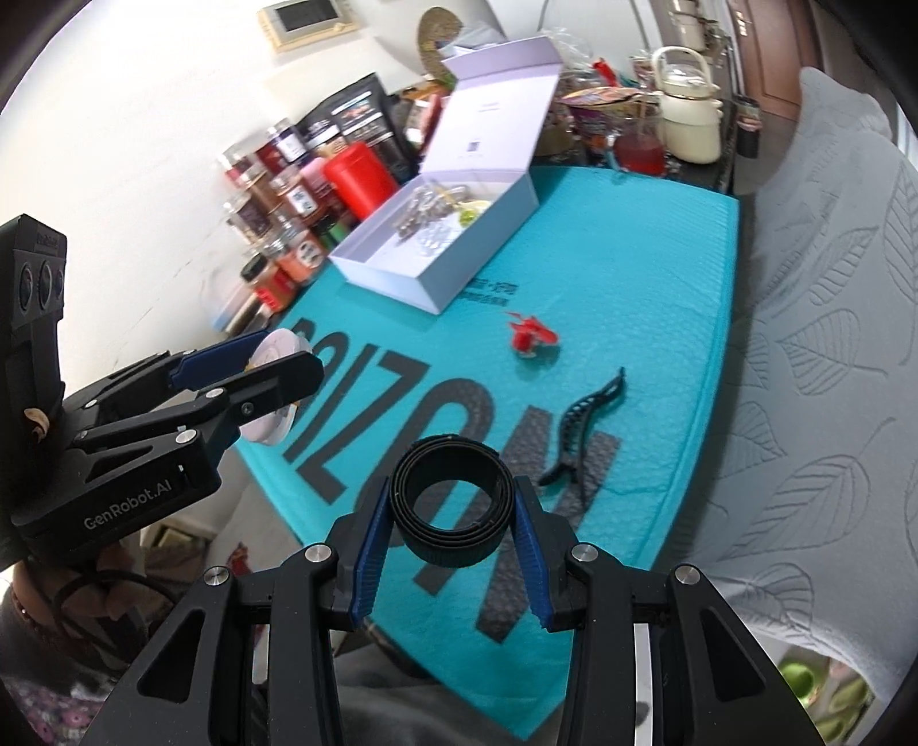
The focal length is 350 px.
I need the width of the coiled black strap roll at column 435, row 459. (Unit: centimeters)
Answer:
4.0
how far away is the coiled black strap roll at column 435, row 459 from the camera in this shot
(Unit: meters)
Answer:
0.121
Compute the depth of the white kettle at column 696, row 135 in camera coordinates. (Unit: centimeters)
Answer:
32.2
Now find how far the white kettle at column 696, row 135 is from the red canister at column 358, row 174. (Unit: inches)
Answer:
22.5
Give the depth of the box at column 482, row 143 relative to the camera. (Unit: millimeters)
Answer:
433
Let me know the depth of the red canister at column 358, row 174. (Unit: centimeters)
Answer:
53.7
